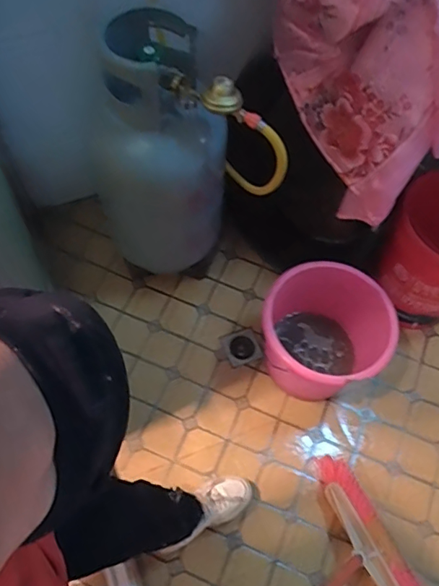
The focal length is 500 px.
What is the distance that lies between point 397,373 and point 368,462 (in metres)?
0.28

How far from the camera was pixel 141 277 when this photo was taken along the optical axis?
1625mm

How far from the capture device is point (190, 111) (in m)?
1.03

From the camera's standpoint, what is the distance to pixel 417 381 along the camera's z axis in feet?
4.81

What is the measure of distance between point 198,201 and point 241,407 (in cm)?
57.9

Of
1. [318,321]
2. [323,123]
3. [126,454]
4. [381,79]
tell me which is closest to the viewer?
[381,79]

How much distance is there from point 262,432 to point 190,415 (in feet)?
0.66

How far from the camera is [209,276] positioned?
1.58 metres

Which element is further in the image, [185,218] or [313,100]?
[185,218]

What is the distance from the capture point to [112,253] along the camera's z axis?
163.9cm

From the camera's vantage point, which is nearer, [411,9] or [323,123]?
[411,9]

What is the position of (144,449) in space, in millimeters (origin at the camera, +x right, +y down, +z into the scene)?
(-197, 412, 1318)

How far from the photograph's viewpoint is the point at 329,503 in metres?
1.23

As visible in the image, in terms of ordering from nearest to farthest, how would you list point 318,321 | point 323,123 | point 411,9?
point 411,9, point 323,123, point 318,321

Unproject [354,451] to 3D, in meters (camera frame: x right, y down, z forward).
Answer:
(0.368, 0.430, 1.367)

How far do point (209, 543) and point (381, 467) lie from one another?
49.5 cm

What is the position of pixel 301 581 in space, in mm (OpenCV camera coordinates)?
(195, 684, 1191)

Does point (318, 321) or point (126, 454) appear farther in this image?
point (318, 321)

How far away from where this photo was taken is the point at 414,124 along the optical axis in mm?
1056

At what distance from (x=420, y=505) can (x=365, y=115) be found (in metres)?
0.97

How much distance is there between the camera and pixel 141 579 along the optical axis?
1163 mm

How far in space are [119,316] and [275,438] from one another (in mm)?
573

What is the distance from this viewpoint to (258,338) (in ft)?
4.98
